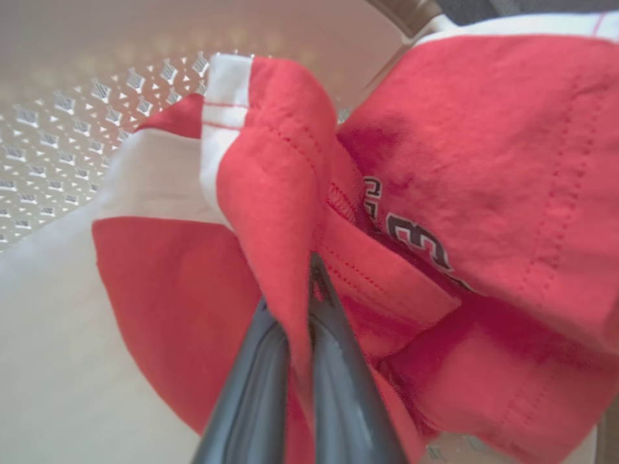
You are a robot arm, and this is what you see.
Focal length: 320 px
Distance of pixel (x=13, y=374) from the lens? Estimated at 13.7 cm.
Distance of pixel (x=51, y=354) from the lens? Estimated at 14.3 cm.
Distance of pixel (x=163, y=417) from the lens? Estimated at 15.5 cm.
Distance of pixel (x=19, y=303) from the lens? Estimated at 14.1 cm.
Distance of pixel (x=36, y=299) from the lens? Estimated at 14.3 cm.
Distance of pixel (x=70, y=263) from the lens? Estimated at 14.8 cm.
